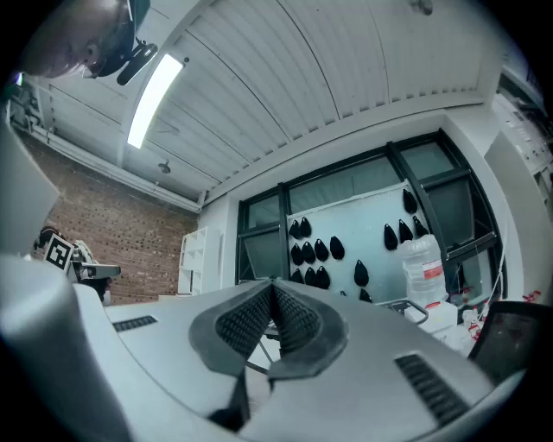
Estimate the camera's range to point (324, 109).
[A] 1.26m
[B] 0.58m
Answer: A
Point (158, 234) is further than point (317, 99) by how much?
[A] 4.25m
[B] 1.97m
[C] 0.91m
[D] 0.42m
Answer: C
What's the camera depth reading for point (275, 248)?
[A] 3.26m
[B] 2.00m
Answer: B
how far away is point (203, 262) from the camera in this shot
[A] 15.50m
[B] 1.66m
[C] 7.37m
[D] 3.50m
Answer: B
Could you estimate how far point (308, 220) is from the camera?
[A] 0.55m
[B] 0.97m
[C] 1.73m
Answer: C
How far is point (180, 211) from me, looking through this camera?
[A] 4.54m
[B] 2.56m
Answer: B
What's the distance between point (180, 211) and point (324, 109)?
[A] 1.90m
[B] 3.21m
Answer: B
